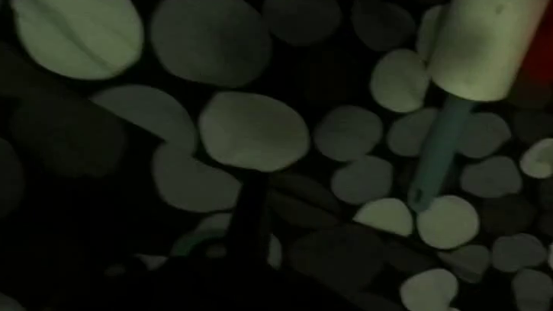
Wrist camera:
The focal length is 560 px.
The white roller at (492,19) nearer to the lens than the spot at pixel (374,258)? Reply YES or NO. YES.
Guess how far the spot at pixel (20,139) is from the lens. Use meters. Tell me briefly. Approximately 0.451 m.
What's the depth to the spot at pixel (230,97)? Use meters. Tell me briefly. Roughly 0.430 m.
